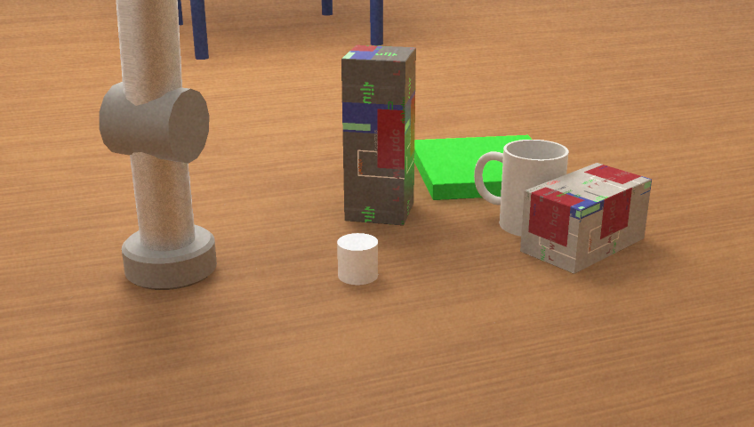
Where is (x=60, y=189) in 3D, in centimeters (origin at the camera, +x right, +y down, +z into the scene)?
(-40.4, -3.0, 109.9)

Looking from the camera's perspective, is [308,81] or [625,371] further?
[308,81]

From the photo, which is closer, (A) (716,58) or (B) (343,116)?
(B) (343,116)

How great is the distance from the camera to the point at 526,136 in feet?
4.010

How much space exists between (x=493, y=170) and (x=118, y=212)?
0.465 metres

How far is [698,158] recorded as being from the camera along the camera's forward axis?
3.930ft

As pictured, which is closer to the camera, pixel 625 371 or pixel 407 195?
pixel 625 371

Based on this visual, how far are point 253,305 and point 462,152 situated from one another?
444 millimetres

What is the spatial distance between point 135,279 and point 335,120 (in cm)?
58.5

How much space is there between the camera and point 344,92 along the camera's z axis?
0.944m

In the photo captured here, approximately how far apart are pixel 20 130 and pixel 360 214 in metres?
0.639

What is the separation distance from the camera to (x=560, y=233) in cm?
87.8

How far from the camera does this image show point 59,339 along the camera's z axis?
2.518 feet

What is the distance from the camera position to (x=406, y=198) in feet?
3.272

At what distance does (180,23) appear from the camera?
2.088m

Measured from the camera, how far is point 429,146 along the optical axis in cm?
118.5

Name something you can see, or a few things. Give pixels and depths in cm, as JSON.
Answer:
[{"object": "mug", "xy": [521, 175], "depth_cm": 93.8}, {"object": "box", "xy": [584, 216], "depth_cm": 86.0}]

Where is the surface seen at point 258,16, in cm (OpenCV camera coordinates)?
(-30.2, -50.1, 219.3)
